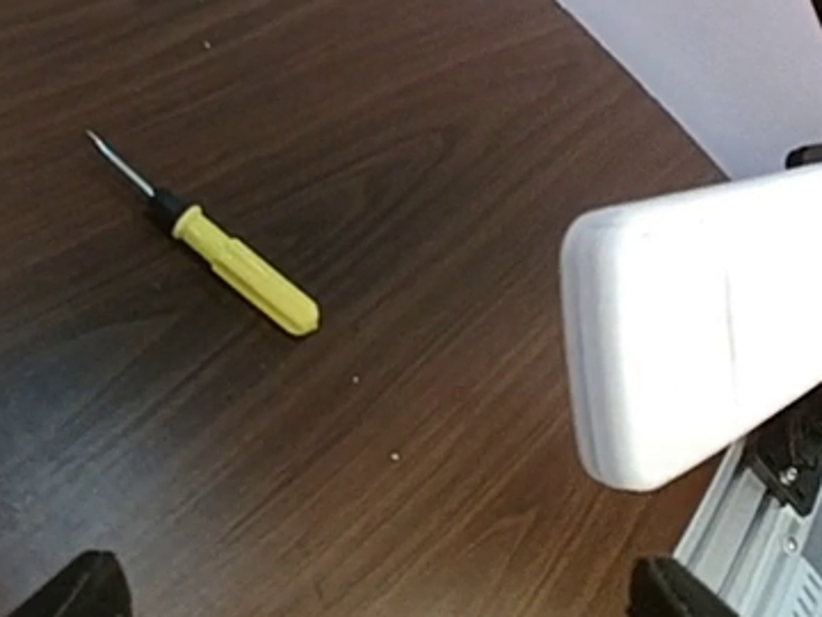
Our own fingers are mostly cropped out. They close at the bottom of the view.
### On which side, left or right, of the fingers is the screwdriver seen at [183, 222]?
left

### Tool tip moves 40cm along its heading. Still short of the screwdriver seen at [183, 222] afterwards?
No

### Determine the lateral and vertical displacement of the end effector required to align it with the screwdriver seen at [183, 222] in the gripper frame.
Left by 9.1cm, down by 7.0cm

